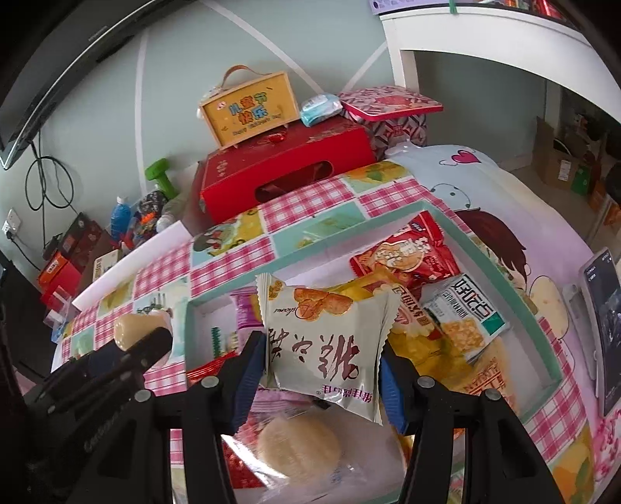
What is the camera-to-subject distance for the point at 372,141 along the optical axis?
463mm

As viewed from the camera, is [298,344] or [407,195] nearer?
[298,344]

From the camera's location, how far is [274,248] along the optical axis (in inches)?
11.45

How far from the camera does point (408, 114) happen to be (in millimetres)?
369

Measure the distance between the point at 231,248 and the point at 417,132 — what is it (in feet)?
1.64

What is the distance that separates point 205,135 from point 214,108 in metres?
0.14

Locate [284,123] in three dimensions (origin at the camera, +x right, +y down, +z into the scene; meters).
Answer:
(-0.069, -0.347, 0.469)

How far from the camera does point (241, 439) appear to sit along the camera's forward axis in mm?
139

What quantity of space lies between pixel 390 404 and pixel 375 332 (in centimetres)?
3.7

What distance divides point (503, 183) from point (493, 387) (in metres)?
0.30

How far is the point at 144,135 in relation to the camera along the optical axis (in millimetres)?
436

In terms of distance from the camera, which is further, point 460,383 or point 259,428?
point 259,428

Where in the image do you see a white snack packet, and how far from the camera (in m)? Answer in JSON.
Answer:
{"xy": [324, 341], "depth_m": 0.107}

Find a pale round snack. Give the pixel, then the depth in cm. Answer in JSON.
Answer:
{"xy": [134, 330], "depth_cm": 12.7}

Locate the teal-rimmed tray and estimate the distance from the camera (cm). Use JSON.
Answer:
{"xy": [500, 271], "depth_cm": 15.9}

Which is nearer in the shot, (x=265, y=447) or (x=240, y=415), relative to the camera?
(x=240, y=415)

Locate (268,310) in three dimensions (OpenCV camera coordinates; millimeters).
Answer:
(-24, 19, 121)

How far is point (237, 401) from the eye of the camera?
0.07 m

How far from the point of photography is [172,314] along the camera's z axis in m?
0.28

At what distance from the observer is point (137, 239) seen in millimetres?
472
